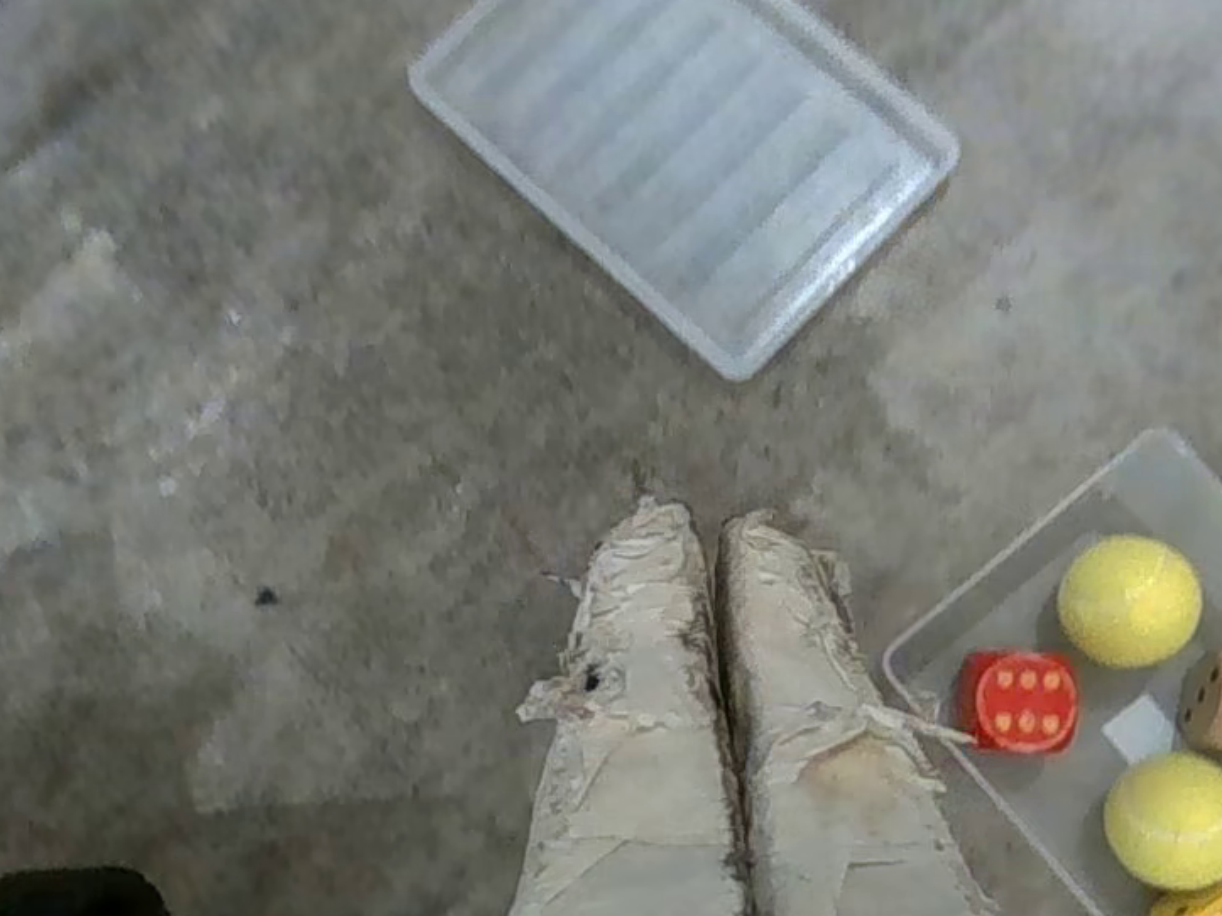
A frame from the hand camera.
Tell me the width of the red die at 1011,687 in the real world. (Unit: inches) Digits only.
2.1
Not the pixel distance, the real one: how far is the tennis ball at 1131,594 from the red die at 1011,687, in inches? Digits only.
2.7
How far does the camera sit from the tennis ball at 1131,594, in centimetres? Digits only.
50.1
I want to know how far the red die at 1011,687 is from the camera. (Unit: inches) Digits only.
20.1
